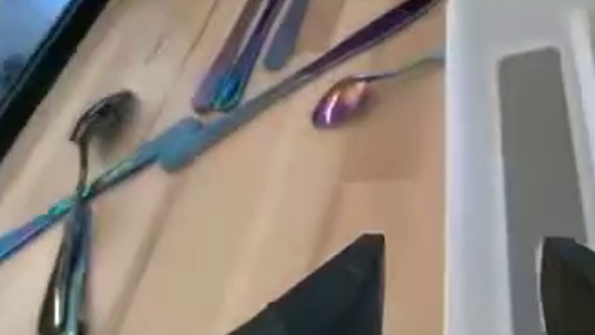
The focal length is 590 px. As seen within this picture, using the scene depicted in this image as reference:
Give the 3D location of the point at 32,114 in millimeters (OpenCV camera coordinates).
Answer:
(-222, -45, 552)

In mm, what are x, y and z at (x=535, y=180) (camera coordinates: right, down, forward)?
(116, 6, 274)

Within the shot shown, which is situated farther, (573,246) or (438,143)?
(438,143)

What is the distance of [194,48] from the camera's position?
49.7 cm

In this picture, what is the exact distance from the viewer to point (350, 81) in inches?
14.78

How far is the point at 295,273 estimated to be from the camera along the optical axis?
0.32 meters

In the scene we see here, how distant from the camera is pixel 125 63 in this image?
0.53 meters

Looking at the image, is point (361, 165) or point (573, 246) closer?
point (573, 246)

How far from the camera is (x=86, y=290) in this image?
39.0 centimetres

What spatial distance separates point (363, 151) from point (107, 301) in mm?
176

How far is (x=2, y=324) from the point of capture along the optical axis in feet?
1.33

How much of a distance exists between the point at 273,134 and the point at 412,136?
0.323 ft

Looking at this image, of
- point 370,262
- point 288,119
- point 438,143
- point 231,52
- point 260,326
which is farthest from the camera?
point 231,52

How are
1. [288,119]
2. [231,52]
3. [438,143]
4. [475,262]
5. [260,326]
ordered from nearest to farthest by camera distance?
[260,326] < [475,262] < [438,143] < [288,119] < [231,52]

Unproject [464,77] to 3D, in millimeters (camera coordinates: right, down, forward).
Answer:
(82, -44, 282)

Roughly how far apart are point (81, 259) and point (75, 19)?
0.933 feet

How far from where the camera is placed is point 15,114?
54.5 cm

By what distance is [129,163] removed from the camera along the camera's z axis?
44.2 cm

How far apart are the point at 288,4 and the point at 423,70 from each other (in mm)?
151

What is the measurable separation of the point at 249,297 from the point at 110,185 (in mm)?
164

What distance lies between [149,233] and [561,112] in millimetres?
259

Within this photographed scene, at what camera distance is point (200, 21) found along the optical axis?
20.46 inches

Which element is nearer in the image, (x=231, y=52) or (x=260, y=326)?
(x=260, y=326)
